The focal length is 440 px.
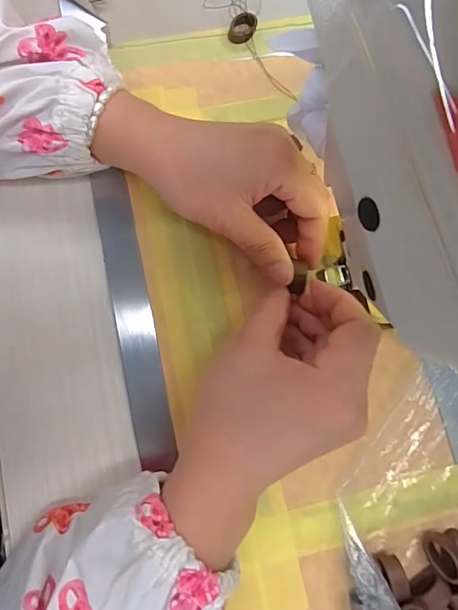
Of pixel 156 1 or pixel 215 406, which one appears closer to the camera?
pixel 215 406

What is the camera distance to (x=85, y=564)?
20.3 centimetres

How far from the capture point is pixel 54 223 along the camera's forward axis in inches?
10.05

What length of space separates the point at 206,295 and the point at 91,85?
0.14 meters

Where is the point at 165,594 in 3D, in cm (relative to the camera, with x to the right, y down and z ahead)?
(-2.9, 11.2, 20.2)

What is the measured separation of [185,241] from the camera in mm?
267

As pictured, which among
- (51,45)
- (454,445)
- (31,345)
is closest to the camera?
(51,45)

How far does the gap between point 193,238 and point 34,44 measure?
140mm

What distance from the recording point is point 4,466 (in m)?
0.25

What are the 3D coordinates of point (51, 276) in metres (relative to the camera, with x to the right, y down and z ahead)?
(-0.111, -0.021, 0.256)

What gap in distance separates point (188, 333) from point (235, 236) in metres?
0.07

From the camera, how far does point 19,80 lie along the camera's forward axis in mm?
186

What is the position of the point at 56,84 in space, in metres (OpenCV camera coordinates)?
(-0.086, -0.110, 0.187)

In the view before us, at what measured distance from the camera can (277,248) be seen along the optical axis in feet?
0.79

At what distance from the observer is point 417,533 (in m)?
0.29

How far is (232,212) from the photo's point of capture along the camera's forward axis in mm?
226

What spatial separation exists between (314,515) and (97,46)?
0.29 meters

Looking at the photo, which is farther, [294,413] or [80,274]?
[80,274]

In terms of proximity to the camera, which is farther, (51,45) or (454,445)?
(454,445)

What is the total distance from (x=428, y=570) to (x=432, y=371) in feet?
0.34

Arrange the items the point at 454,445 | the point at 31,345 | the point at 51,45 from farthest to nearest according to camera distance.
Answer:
1. the point at 454,445
2. the point at 31,345
3. the point at 51,45

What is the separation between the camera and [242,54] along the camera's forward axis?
273 millimetres

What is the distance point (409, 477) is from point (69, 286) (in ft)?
0.74
